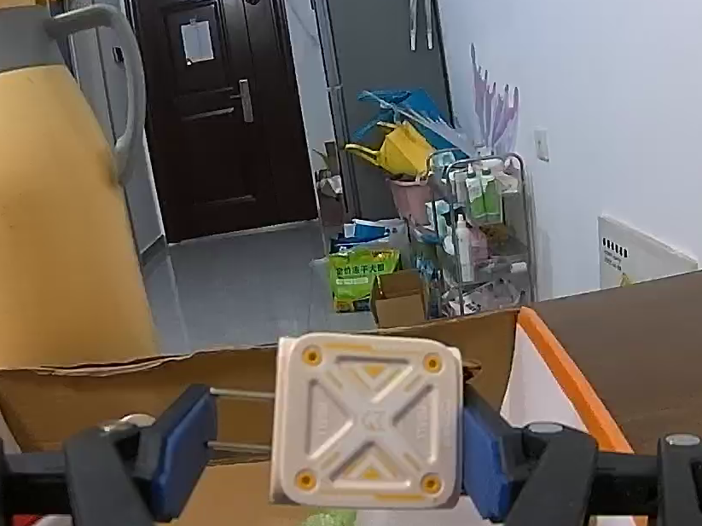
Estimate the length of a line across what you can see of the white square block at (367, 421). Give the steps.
True span ≈ 3.6 cm
Opposite edges: (364, 508), (371, 335)
Span in the image = √((371 − 364)² + (508 − 335)²) = 173 px
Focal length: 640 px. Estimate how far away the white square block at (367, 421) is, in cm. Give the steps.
Depth = focal length × true span / span in the image = 640 × 3.6 / 173 = 13.3 cm
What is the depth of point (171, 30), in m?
4.480
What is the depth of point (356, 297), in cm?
268.6
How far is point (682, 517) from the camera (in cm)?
6.5
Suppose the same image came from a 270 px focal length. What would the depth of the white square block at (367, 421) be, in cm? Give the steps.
Depth = focal length × true span / span in the image = 270 × 3.6 / 173 = 5.6 cm
